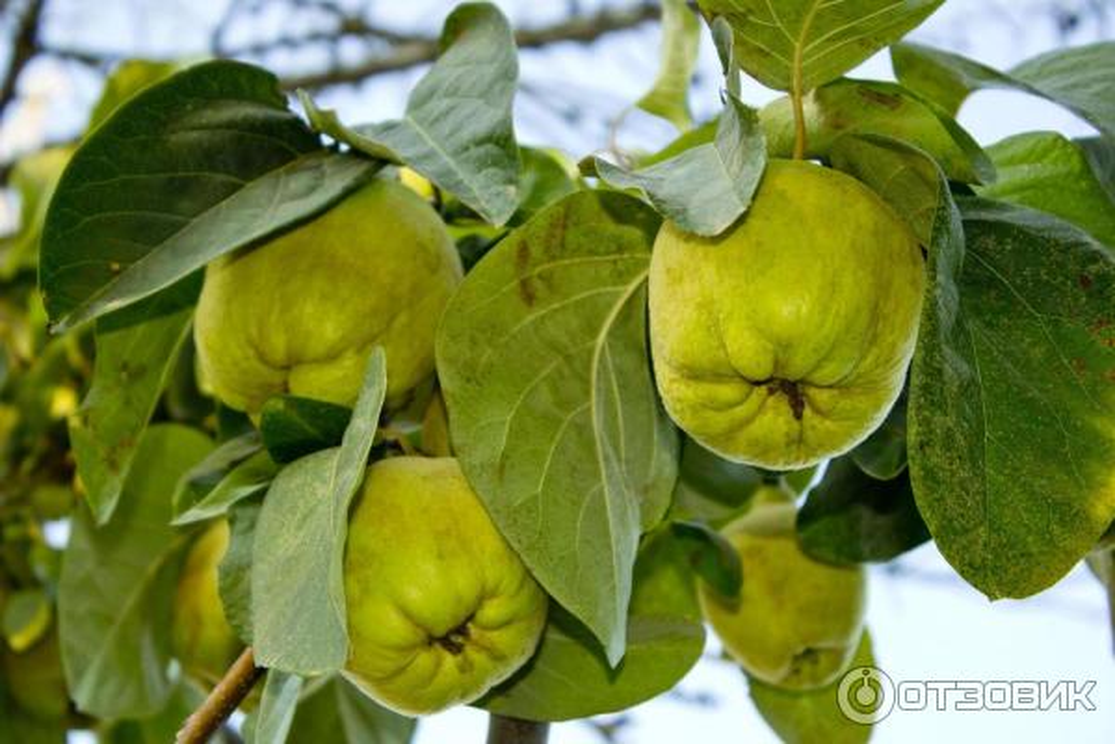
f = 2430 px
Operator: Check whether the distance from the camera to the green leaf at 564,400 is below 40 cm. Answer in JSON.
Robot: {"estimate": false}
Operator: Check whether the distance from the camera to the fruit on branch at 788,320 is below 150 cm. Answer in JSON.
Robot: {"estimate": true}
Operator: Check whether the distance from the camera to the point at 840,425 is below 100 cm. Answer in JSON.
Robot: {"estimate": true}
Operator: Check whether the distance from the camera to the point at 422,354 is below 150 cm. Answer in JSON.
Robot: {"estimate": true}
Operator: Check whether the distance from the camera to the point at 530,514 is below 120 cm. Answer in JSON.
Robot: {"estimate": true}
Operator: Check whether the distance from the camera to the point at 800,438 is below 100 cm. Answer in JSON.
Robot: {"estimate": true}
